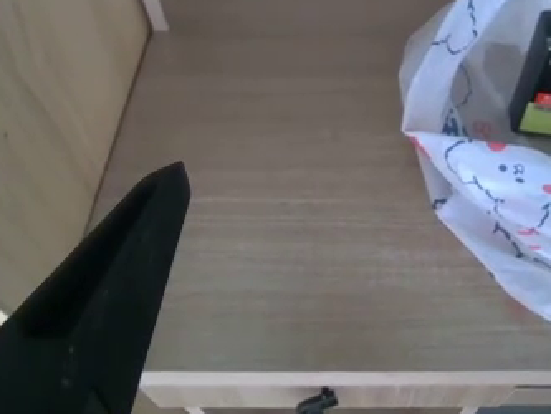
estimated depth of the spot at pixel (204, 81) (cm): 49.9
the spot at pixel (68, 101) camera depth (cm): 39.7
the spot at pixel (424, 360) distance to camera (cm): 33.9
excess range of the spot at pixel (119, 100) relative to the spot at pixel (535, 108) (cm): 7.5
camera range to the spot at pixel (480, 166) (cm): 31.7
